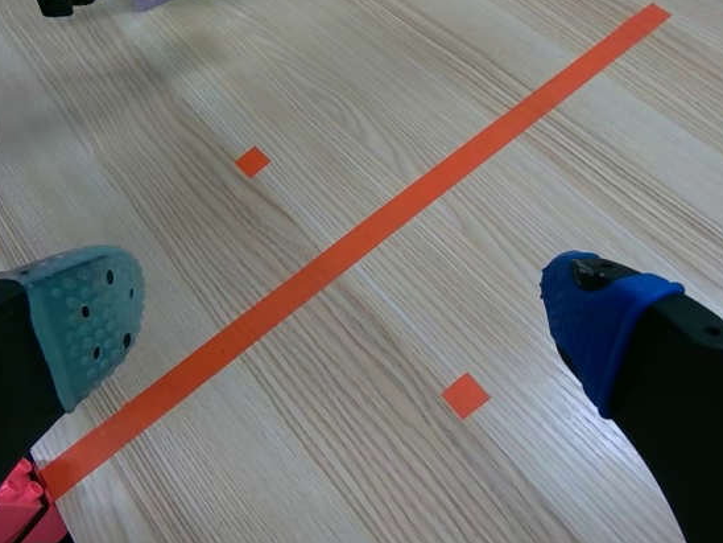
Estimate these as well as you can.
Between the spot at pixel [669, 461] and the spot at pixel [341, 5], the nearer to the camera turns out to be the spot at pixel [669, 461].
Between the spot at pixel [459, 340] and the spot at pixel [662, 79], the nearer to the camera turns out to be the spot at pixel [459, 340].
From where the picture was taken, the spot at pixel [326, 149] is about 0.37 metres away.
Measured from the camera, the spot at pixel [528, 198] is 0.34 metres away.
